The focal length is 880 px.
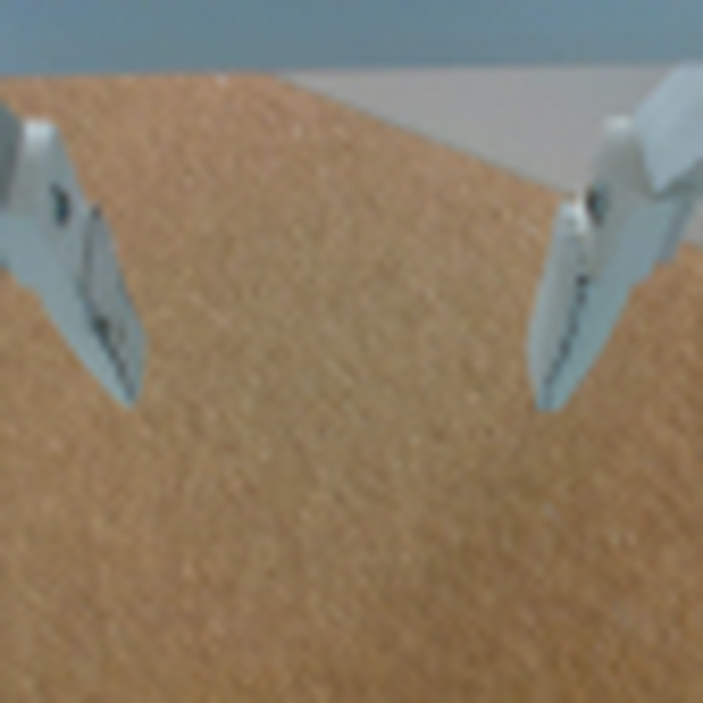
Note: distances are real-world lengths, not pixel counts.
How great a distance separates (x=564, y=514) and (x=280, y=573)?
137 mm

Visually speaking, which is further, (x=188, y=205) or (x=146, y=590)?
(x=188, y=205)

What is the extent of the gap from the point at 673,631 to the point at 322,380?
0.669 ft

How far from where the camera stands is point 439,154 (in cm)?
57.9

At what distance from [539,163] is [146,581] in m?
0.363

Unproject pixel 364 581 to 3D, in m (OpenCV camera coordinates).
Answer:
(0.002, 0.103, 0.395)

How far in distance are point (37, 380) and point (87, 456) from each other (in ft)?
0.187

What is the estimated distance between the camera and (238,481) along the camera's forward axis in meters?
0.425

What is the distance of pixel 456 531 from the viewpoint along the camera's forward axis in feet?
1.351

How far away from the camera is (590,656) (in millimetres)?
378

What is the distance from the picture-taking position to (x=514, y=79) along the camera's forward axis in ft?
2.097

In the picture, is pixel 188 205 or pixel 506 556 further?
pixel 188 205

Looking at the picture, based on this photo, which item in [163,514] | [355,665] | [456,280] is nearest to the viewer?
[355,665]

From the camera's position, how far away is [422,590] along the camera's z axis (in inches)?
15.49

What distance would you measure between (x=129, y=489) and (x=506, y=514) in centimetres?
17.9

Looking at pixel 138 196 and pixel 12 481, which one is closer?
pixel 12 481

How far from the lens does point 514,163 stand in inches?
22.79

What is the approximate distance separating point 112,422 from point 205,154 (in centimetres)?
21.0

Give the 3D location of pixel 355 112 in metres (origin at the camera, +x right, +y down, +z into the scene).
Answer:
(-0.003, -0.164, 0.602)

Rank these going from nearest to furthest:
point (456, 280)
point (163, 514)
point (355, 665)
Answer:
point (355, 665), point (163, 514), point (456, 280)

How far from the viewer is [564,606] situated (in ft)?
1.283

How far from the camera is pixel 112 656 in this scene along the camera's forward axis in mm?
371

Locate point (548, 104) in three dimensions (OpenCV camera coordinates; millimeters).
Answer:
(132, -174, 620)
